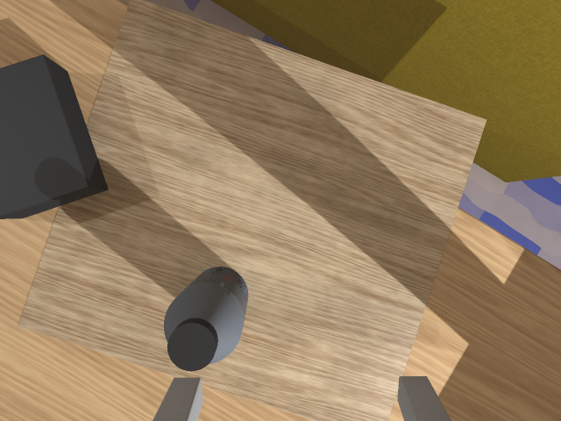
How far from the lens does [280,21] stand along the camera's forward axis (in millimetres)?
1033

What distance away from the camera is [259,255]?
0.432m

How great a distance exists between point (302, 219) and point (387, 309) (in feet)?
0.414

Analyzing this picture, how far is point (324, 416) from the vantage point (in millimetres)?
433

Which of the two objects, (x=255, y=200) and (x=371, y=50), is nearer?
(x=255, y=200)

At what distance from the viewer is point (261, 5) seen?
1.012m

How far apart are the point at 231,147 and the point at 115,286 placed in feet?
0.594

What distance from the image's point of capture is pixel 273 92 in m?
0.433

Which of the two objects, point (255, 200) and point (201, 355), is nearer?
point (201, 355)

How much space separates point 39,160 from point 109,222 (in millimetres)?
86

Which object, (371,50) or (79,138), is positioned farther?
(371,50)

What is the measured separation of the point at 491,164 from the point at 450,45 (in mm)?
490

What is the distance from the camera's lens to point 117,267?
1.399 ft

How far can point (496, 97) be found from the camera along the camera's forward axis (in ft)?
2.670

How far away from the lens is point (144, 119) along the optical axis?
1.404ft

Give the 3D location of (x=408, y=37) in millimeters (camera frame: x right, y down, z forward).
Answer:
(237, -321, 792)

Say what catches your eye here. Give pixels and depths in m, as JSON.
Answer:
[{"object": "bottle", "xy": [206, 319], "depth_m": 0.285}, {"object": "box", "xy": [43, 141], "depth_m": 0.377}]

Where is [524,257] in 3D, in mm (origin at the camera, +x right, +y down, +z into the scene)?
(253, 49, 442)
